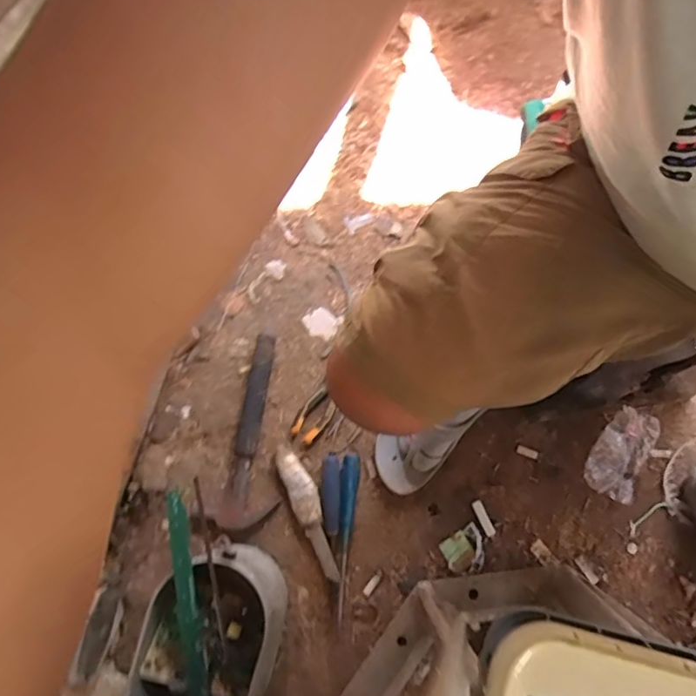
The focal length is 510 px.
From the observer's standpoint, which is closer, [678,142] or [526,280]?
[678,142]

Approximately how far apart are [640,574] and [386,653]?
1.251ft

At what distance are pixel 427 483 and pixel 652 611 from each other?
0.353 metres

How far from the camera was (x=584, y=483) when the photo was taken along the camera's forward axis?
2.539 ft

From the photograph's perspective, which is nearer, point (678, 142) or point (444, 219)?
point (678, 142)

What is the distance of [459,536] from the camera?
2.541 feet

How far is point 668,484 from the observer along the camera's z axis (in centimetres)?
76.8

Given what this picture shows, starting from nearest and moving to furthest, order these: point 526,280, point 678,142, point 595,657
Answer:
point 678,142 → point 595,657 → point 526,280

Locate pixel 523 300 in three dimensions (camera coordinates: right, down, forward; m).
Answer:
(0.127, -0.035, 0.373)

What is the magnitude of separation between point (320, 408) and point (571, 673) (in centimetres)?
58.2

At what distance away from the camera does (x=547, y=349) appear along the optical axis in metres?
0.405

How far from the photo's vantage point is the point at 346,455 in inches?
32.01

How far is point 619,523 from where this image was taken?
757mm

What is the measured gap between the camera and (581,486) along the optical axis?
2.540 feet

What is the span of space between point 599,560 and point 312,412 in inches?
18.80

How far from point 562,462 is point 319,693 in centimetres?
49.1

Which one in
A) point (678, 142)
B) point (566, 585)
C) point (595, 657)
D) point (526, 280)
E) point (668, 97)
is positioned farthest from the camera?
point (566, 585)

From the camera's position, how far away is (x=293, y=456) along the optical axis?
787 mm

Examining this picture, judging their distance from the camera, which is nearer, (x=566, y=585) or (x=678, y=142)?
(x=678, y=142)

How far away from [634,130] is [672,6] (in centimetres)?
7.8

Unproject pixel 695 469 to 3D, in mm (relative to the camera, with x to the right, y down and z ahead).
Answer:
(517, 180, 767)

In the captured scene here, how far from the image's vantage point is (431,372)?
0.362 m

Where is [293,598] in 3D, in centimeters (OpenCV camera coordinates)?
(-8.2, 37.2, 76.6)
